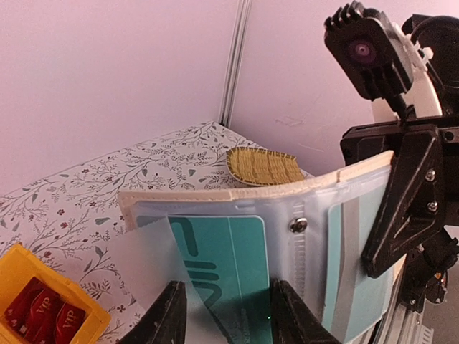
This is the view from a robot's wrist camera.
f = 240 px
Sorting detections by x ascending, would the yellow bin at x=95, y=324 come after or before an object sitting exactly at the image centre? Answer: Before.
Would the part of the yellow bin at x=95, y=324 be in the half of this photo touching the neighbouring image if the neighbour went on the right? Answer: No.
